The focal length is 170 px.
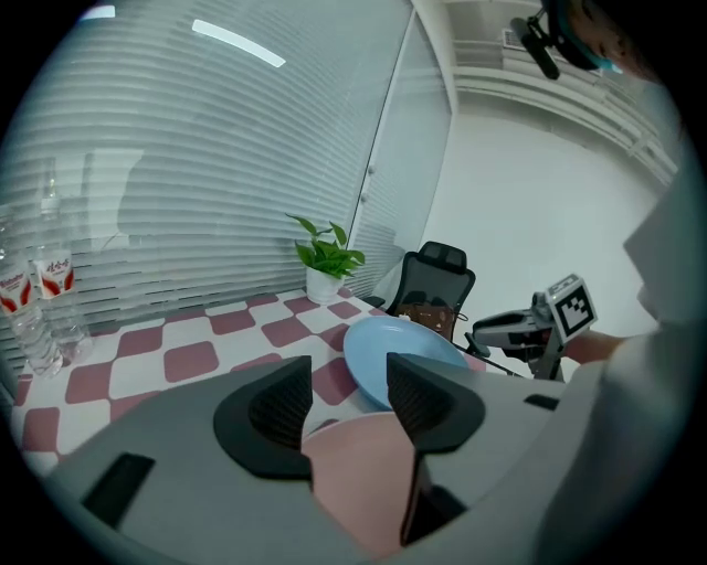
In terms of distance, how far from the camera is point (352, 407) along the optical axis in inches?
7.58

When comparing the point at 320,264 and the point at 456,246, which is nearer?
the point at 320,264

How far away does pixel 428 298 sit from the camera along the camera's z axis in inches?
42.77

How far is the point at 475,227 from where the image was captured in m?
1.257

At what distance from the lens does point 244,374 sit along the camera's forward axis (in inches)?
2.47

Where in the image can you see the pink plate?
[363, 486]

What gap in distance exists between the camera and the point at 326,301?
1.455 feet

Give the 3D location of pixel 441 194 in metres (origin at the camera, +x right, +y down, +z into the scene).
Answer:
(0.848, -0.787, 1.356)

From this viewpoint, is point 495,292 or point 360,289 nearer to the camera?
point 360,289

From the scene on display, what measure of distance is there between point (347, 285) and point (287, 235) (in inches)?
15.46

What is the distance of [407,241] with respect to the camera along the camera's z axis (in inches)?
46.27

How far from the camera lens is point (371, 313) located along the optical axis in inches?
18.09

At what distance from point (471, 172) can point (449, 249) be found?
94.5 centimetres

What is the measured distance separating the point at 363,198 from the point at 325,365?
0.540m

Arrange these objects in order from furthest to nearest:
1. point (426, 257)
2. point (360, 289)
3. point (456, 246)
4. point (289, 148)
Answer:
point (456, 246) → point (426, 257) → point (360, 289) → point (289, 148)

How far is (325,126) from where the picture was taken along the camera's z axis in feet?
1.155

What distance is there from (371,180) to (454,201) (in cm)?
119.1

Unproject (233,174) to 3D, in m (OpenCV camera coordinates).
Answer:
(-0.235, -0.208, 0.261)
